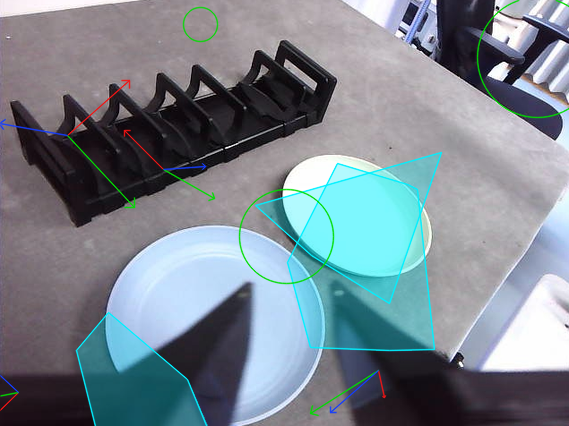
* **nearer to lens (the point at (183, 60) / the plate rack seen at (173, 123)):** the plate rack seen at (173, 123)
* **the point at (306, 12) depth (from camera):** 93.4 centimeters
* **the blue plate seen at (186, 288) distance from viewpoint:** 41.1 centimeters
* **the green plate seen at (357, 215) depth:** 54.1 centimeters
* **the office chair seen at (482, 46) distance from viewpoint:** 132.1 centimeters
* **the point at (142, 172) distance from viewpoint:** 46.4 centimeters
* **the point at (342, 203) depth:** 54.9 centimeters
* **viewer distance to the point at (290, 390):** 35.3 centimeters
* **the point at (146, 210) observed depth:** 46.5 centimeters
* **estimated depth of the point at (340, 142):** 64.2 centimeters
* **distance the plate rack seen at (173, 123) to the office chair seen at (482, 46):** 119.5 centimeters
